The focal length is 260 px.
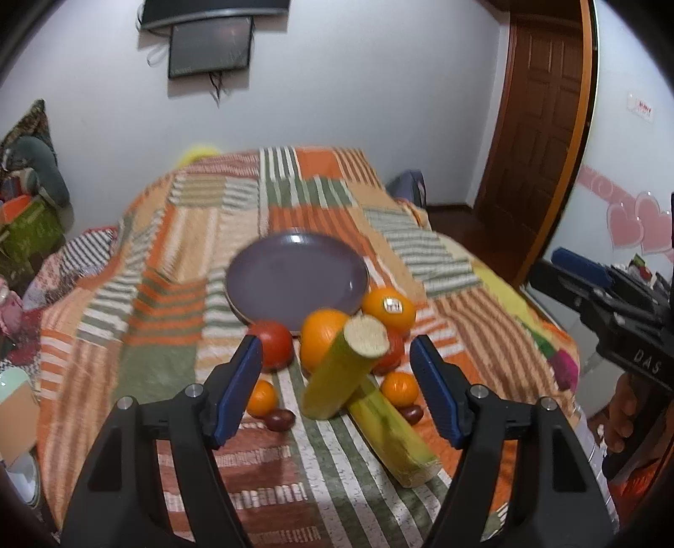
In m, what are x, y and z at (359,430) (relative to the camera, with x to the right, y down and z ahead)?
(0.020, 0.142, 0.200)

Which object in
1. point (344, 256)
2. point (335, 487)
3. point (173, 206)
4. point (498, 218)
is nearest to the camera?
point (335, 487)

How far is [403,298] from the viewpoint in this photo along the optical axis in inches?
10.75

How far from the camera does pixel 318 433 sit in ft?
0.643

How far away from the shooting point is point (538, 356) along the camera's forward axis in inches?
10.66

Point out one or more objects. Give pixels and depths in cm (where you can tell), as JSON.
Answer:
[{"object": "bedspread", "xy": [177, 236], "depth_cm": 38.0}, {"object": "red tomato", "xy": [274, 343], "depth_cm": 23.4}, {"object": "door", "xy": [544, 127]}, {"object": "purple plate", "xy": [290, 273], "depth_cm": 36.0}]

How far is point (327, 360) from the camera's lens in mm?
179

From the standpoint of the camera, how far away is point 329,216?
0.517m

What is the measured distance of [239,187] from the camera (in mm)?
520

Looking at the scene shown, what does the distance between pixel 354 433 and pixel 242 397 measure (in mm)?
161

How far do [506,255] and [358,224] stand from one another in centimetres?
178.1

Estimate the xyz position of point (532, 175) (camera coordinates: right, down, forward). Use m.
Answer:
(1.475, -0.728, 1.452)

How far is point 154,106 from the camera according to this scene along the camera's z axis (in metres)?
0.826

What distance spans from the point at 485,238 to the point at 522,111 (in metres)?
1.138

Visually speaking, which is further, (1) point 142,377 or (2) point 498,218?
(2) point 498,218

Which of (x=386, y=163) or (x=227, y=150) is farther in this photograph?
(x=386, y=163)

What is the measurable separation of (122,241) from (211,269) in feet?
1.021

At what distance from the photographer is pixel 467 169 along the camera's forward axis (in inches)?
75.55
